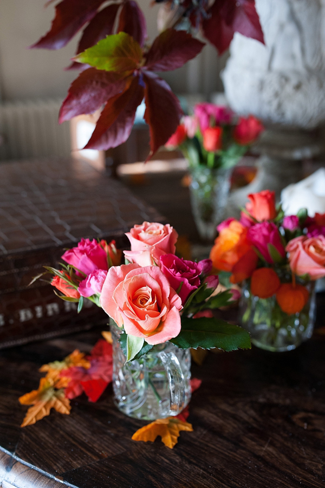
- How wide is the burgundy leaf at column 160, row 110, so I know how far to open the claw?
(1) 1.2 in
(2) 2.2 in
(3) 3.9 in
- 1
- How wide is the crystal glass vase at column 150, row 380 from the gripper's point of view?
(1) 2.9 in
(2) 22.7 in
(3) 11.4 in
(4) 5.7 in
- 1
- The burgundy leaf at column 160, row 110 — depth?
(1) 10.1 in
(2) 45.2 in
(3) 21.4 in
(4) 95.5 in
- 3
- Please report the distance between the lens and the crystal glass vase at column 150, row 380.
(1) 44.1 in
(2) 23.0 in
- 2
